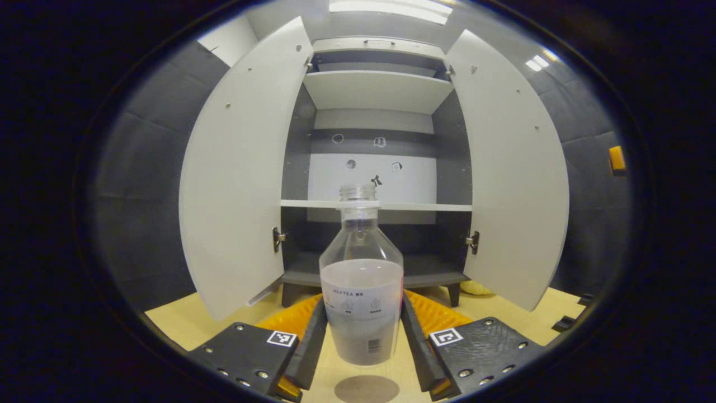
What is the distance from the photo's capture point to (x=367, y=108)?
0.625 metres

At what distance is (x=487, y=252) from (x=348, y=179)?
1.687 ft

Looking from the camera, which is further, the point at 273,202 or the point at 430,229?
the point at 430,229

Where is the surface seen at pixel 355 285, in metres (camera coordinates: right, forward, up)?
(-0.002, 0.102, -0.057)

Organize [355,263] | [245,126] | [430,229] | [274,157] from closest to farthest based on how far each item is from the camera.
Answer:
[355,263], [245,126], [274,157], [430,229]

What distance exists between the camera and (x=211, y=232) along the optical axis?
0.596 feet

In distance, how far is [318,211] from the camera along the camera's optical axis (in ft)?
1.948

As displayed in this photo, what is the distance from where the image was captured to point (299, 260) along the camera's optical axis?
1.587ft

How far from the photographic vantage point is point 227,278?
20.0 cm

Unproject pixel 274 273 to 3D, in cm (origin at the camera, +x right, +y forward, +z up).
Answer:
(-19.6, 35.5, -18.1)

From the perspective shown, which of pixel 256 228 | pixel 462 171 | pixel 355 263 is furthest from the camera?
pixel 462 171

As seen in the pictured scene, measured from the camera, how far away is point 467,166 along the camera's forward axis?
41.3 centimetres

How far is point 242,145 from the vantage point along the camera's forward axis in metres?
0.239

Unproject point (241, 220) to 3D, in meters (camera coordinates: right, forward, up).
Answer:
(-0.199, 0.256, -0.030)

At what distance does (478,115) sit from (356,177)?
468 millimetres

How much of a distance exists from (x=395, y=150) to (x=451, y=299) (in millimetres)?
601

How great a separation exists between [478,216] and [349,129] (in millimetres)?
558

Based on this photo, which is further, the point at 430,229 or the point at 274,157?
the point at 430,229

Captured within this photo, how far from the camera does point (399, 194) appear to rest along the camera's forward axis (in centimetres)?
64.6

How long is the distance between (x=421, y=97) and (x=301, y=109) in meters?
0.421

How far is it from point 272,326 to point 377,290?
0.078 metres

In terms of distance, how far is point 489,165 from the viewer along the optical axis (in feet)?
1.022
